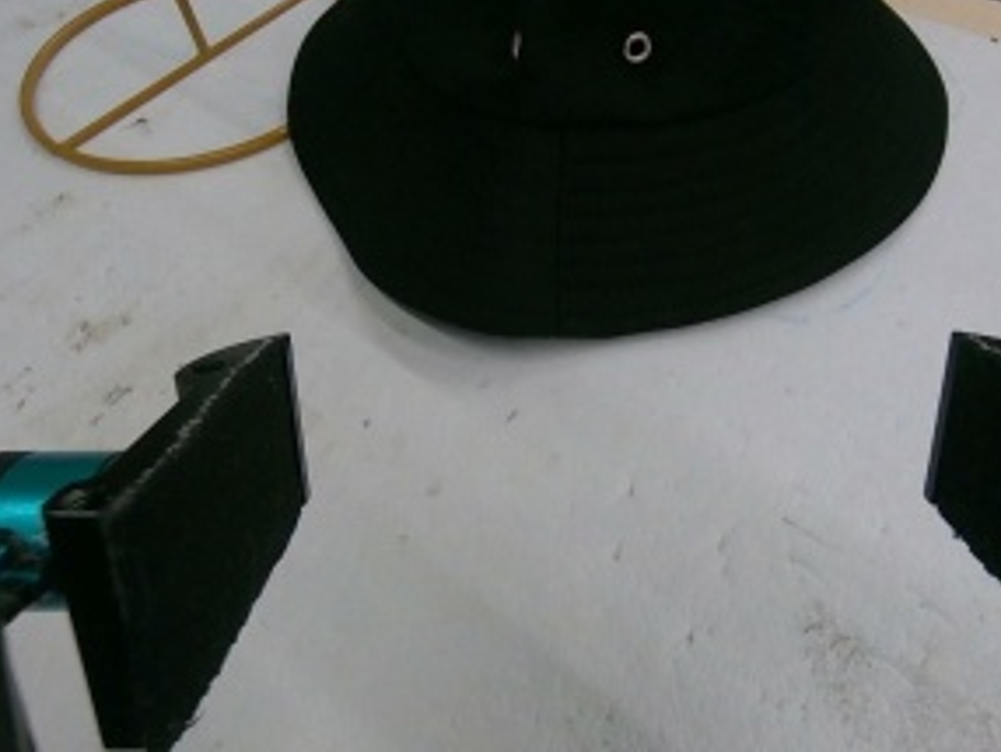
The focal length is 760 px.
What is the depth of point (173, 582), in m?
0.07
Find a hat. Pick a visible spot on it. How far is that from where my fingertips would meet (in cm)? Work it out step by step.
Where the fingertips would meet: pixel (595, 376), depth ≈ 11.2 cm
Hat: pixel (617, 124), depth ≈ 23.2 cm
Forward = object depth - fingertip depth = 23.2 - 11.2 = 12.0 cm
Right of the fingertips ≈ 1.6 cm
Down from the fingertips ≈ -7.0 cm
Total distance = sqrt(forward^2 + right^2 + down^2) = sqrt(12.0^2 + 1.6^2 + (-7.0)^2) = 14.0 cm
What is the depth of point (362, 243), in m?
0.27
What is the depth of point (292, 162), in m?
0.31
